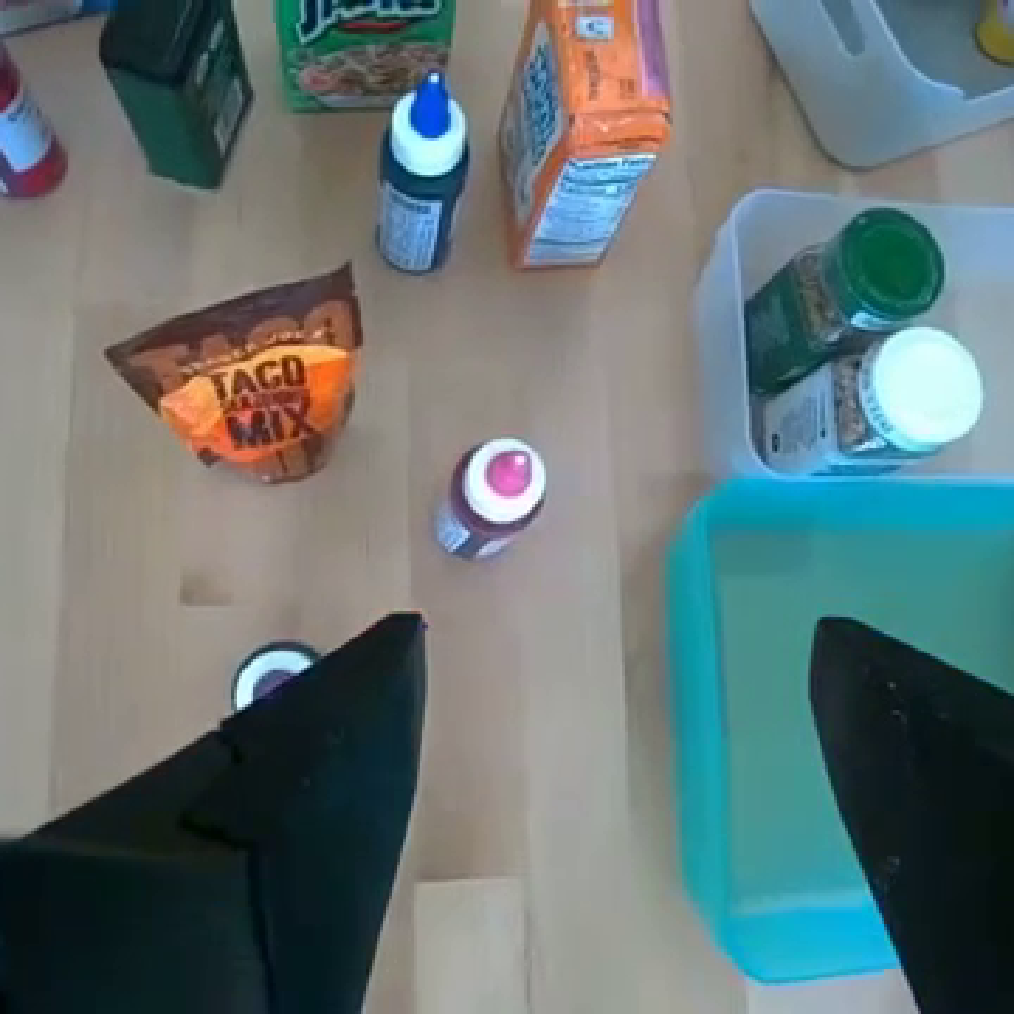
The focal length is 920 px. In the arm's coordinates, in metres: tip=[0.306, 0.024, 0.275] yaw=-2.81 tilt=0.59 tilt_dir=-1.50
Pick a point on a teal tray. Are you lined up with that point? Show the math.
Teal tray: pixel (894, 553)
Where the gripper would land: (452, 684)
Error right in the picture ≈ 0.211 m
Error up in the picture ≈ 0.062 m
Picture right, in the arm's axes = (cos(yaw), sin(yaw)) = (cos(-2.81), sin(-2.81)) = (-0.946, -0.326)
Picture up, in the arm's axes = (-sin(yaw), cos(yaw)) = (0.326, -0.946)
Move = error right × picture right + error up × picture up = 0.211 × (-0.946, -0.326) + 0.062 × (0.326, -0.946) = (-0.179, -0.127) m
Goal = tip + move = (0.306, 0.024) + (-0.179, -0.127) = (0.127, -0.103) m
Distance to move = √((-0.179)² + (-0.127)²) = 0.219 m
Lined up (within 0.02 m)? 0.219 ≥ 0.02, so no
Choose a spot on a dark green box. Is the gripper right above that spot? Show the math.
Dark green box: pixel (173, 60)
Where the gripper would land: (452, 684)
Error right in the picture ≈ -0.113 m
Error up in the picture ≈ 0.223 m
Picture right, in the arm's axes = (cos(yaw), sin(yaw)) = (cos(-2.81), sin(-2.81)) = (-0.946, -0.326)
Picture up, in the arm's axes = (-sin(yaw), cos(yaw)) = (0.326, -0.946)
Move = error right × picture right + error up × picture up = -0.113 × (-0.946, -0.326) + 0.223 × (0.326, -0.946) = (0.180, -0.174) m
Goal = tip + move = (0.306, 0.024) + (0.180, -0.174) = (0.486, -0.150) m
Distance to move = √(0.180² + (-0.174)²) = 0.250 m
Lined up (within 0.02 m)? 0.250 ≥ 0.02, so no
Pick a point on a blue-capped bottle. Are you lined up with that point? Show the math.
Blue-capped bottle: pixel (423, 139)
Where the gripper would land: (452, 684)
Error right in the picture ≈ -0.022 m
Error up in the picture ≈ 0.192 m
Picture right, in the arm's axes = (cos(yaw), sin(yaw)) = (cos(-2.81), sin(-2.81)) = (-0.946, -0.326)
Picture up, in the arm's axes = (-sin(yaw), cos(yaw)) = (0.326, -0.946)
Move = error right × picture right + error up × picture up = -0.022 × (-0.946, -0.326) + 0.192 × (0.326, -0.946) = (0.083, -0.174) m
Goal = tip + move = (0.306, 0.024) + (0.083, -0.174) = (0.389, -0.150) m
Distance to move = √(0.083² + (-0.174)²) = 0.193 m
Lined up (within 0.02 m)? 0.193 ≥ 0.02, so no
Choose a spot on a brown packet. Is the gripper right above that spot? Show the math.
Brown packet: pixel (243, 364)
Where the gripper would land: (452, 684)
Error right in the picture ≈ -0.080 m
Error up in the picture ≈ 0.106 m
Picture right, in the arm's axes = (cos(yaw), sin(yaw)) = (cos(-2.81), sin(-2.81)) = (-0.946, -0.326)
Picture up, in the arm's axes = (-sin(yaw), cos(yaw)) = (0.326, -0.946)
Move = error right × picture right + error up × picture up = -0.080 × (-0.946, -0.326) + 0.106 × (0.326, -0.946) = (0.110, -0.074) m
Goal = tip + move = (0.306, 0.024) + (0.110, -0.074) = (0.416, -0.050) m
Distance to move = √(0.110² + (-0.074)²) = 0.133 m
Lined up (within 0.02 m)? 0.133 ≥ 0.02, so no
